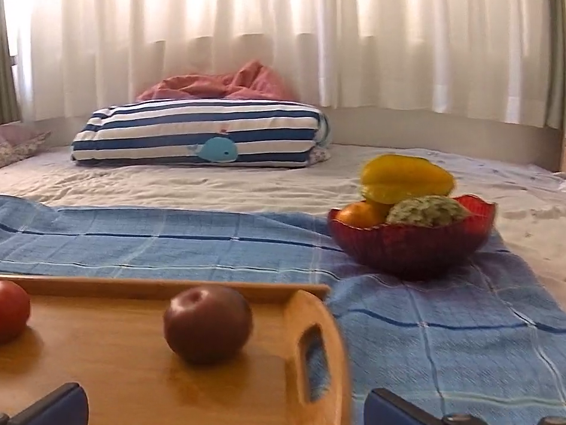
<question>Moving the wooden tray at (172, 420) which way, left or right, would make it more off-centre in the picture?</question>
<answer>Left</answer>
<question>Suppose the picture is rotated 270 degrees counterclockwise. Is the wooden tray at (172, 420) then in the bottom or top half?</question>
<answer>Top</answer>
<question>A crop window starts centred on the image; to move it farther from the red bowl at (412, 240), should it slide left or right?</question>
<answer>Left</answer>
